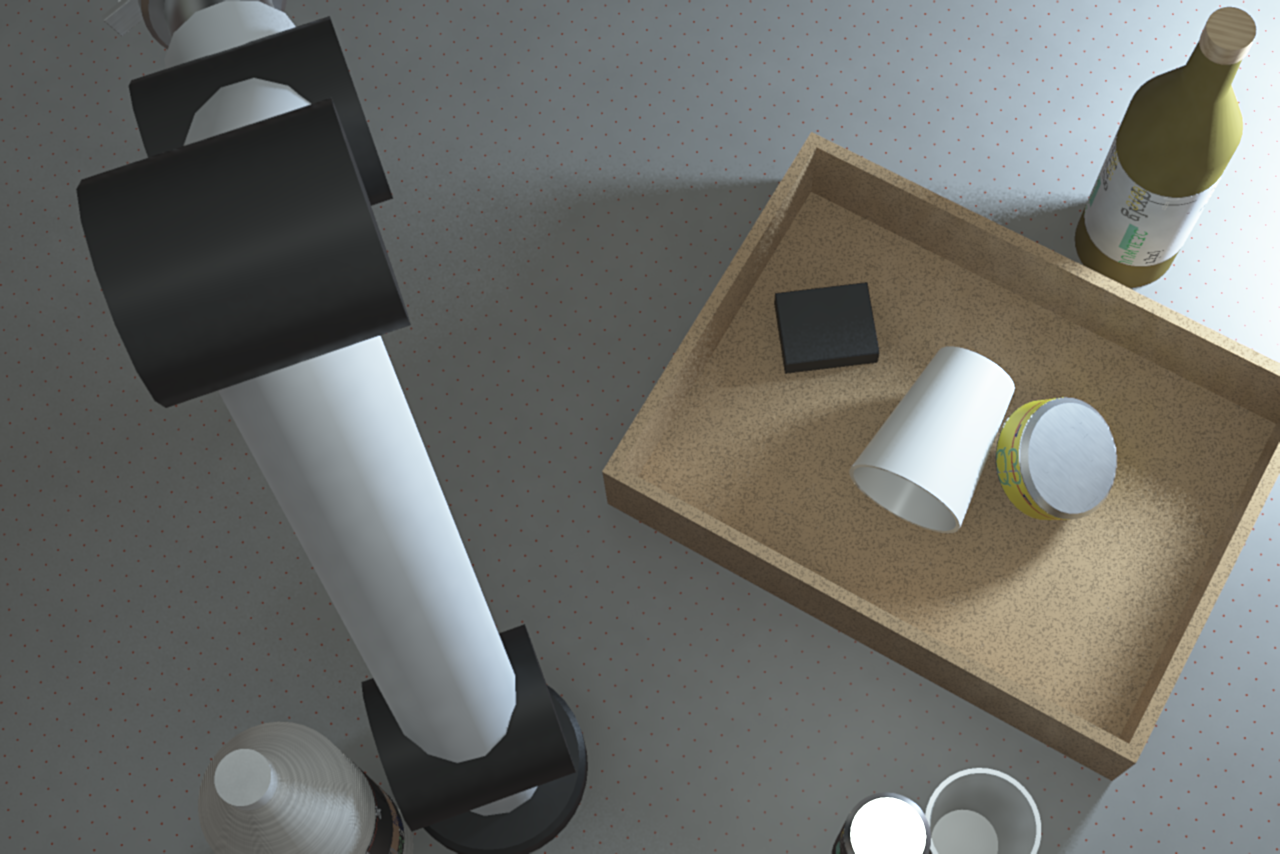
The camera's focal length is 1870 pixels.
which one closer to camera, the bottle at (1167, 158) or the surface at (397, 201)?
The bottle at (1167, 158).

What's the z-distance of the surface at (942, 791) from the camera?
I'd estimate 1.19 metres.

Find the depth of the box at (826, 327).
Maybe 1.37 metres.

